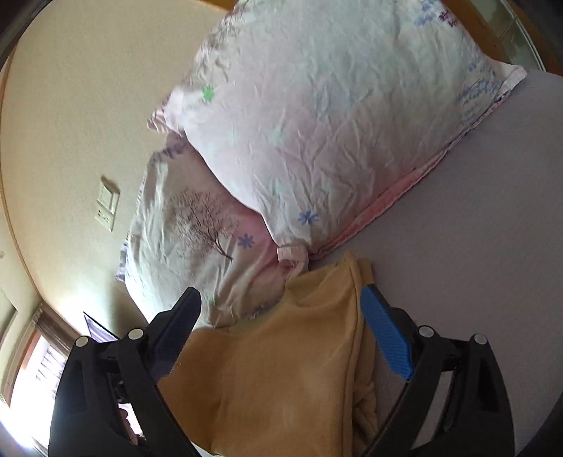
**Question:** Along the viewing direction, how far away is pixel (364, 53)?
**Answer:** The depth of pixel (364, 53) is 13.6 cm.

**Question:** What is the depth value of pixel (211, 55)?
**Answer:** Pixel (211, 55) sits 19.0 cm from the camera.

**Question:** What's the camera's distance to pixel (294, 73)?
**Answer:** Measured from the camera, pixel (294, 73) is 16.6 cm away.

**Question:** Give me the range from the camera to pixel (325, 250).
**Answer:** The estimated depth of pixel (325, 250) from the camera is 30.5 cm.

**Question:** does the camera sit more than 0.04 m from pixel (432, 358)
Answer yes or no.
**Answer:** Yes.

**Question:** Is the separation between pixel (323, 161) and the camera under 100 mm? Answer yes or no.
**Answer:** No.

